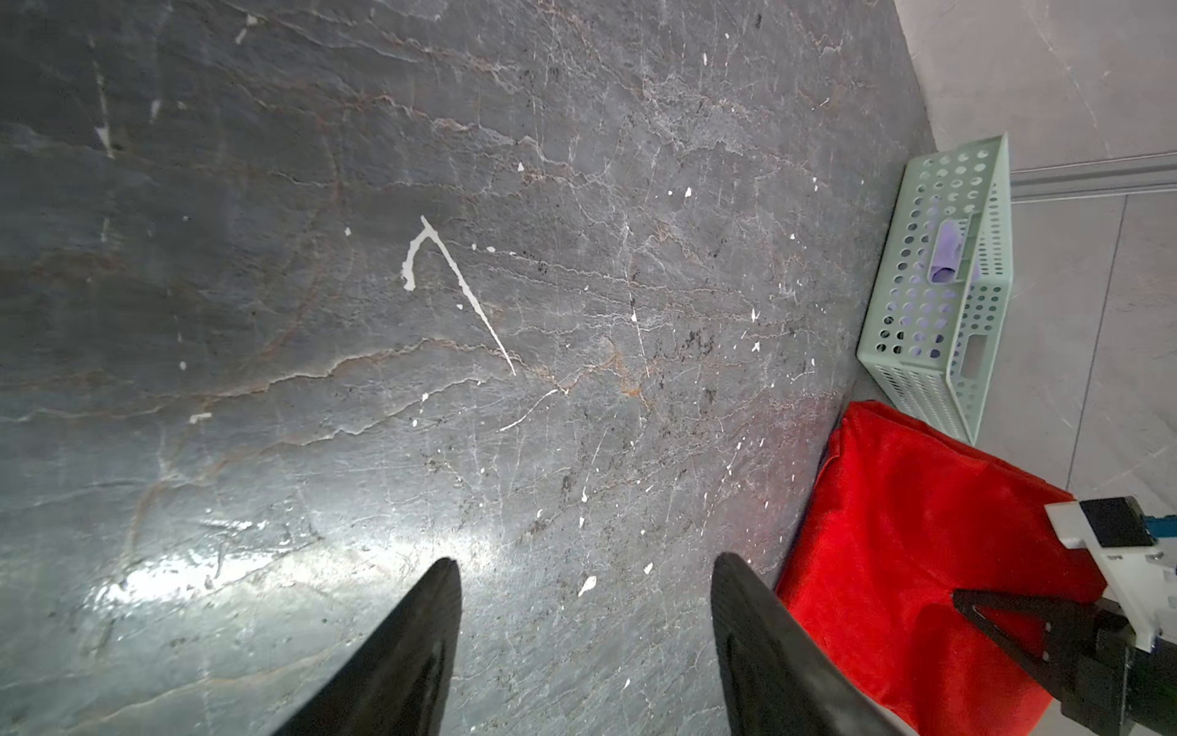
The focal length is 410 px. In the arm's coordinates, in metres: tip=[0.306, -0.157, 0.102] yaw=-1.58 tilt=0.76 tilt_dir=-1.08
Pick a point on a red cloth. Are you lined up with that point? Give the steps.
Red cloth: at (925, 519)
Going straight down, the gripper lands at: (435, 465)
Gap right in the picture ≈ 0.417 m
Gap up in the picture ≈ -0.132 m
Picture right, in the arm's axes = (cos(yaw), sin(yaw)) = (cos(-1.58), sin(-1.58)) = (-0.009, -1.000)
Picture up, in the arm's axes = (-sin(yaw), cos(yaw)) = (1.000, -0.009)
Move = gap right × picture right + gap up × picture up = 0.417 × (-0.009, -1.000) + (-0.132) × (1.000, -0.009) = (-0.136, -0.416) m
Goal = tip + move = (0.306, -0.157) + (-0.136, -0.416) = (0.170, -0.573) m
Distance to move = √((-0.136)² + (-0.416)²) = 0.438 m
Lined up (within 0.02 m)? 0.438 ≥ 0.02, so no
